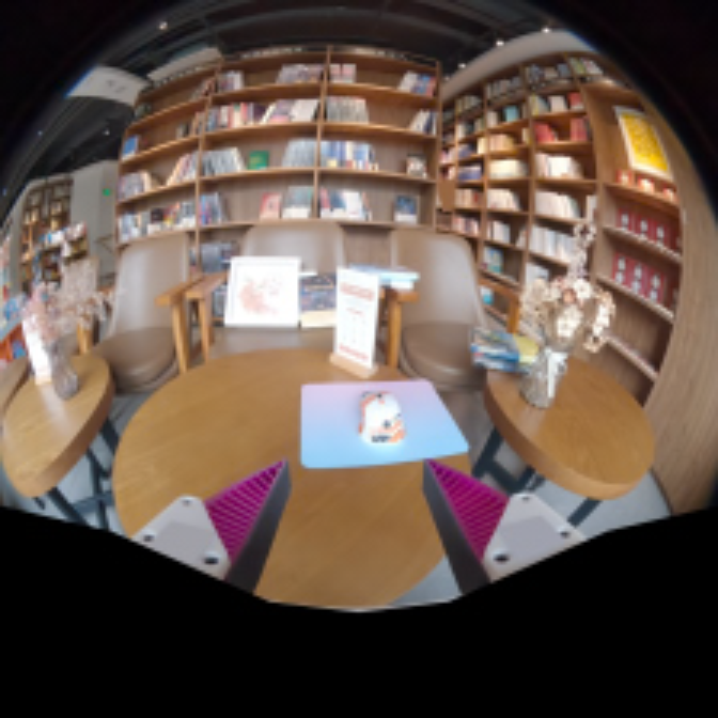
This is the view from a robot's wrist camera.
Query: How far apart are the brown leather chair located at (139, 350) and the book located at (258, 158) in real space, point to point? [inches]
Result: 63.9 in
